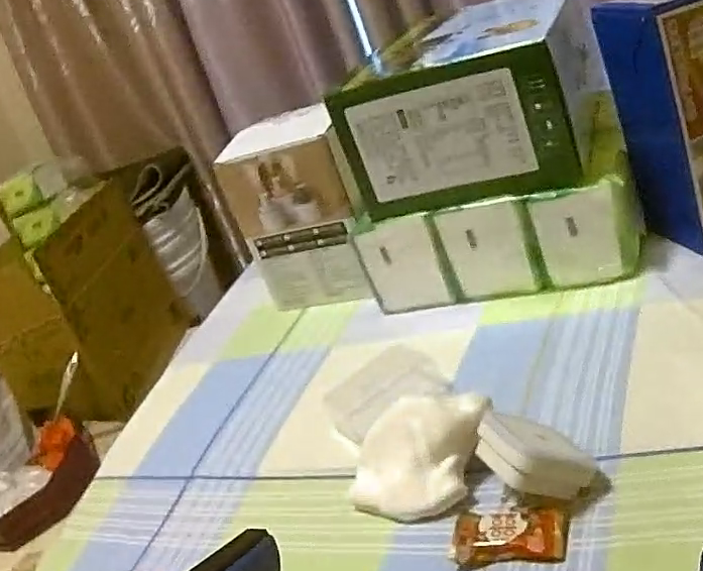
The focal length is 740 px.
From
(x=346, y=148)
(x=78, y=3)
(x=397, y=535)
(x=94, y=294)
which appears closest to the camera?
(x=397, y=535)

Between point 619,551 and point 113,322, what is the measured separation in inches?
50.27

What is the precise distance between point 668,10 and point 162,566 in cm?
58.4

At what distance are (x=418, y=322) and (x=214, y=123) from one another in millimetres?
1283

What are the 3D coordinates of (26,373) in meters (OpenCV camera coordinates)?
(-0.647, 0.157, 1.396)

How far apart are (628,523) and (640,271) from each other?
289 millimetres

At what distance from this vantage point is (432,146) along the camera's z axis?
639 mm

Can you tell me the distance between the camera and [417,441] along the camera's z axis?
1.626 feet

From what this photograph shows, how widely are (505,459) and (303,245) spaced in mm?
397

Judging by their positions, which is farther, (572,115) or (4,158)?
(4,158)

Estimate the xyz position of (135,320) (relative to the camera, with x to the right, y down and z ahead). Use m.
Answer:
(-0.460, 0.066, 1.566)

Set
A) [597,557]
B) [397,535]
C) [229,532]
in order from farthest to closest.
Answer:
[229,532] > [397,535] > [597,557]

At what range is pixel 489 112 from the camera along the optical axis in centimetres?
60.5

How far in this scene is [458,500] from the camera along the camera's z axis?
47.9cm

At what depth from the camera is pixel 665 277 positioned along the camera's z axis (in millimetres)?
615

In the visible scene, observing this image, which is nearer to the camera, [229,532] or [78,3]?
[229,532]

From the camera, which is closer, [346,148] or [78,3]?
[346,148]

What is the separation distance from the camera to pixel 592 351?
570mm

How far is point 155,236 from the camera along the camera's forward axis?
1727mm

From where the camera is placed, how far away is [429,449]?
490 mm

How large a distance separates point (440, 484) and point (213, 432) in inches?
10.90

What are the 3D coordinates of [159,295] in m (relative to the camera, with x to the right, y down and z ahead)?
(-0.438, 0.016, 1.694)

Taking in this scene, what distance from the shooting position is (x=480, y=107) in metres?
0.60
